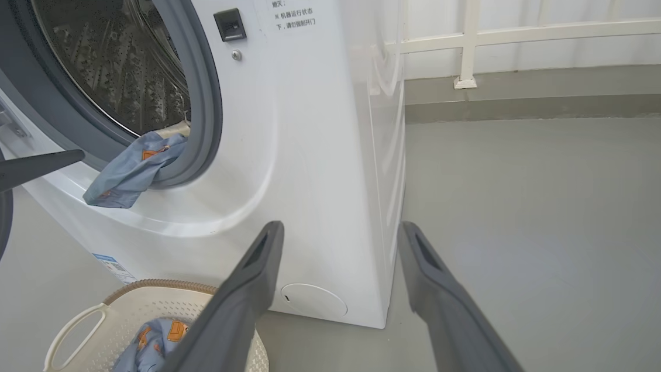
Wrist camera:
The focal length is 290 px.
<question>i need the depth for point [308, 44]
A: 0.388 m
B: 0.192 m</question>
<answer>B</answer>
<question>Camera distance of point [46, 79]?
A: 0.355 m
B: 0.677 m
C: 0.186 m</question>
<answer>A</answer>
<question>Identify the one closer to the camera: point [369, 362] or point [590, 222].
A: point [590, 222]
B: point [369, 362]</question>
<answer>B</answer>
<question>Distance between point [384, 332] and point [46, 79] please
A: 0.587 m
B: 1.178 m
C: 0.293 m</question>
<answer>A</answer>
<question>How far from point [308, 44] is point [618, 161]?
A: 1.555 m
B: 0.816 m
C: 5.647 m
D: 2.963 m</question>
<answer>B</answer>
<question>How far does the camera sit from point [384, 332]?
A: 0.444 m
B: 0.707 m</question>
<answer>A</answer>
